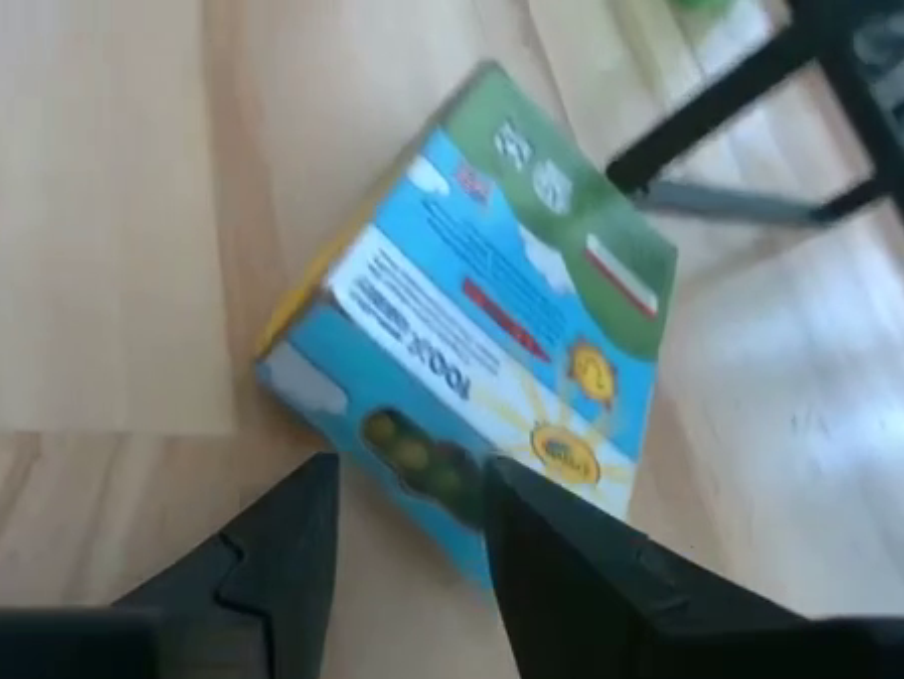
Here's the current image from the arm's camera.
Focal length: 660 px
Across and up/down, how far is the packet from where the TCP is pointing in millimeters? -> 7 millimetres right / 22 millimetres up
Tell me the along-axis distance from the gripper's tips to the packet. Use millimeters. -> around 5 millimetres
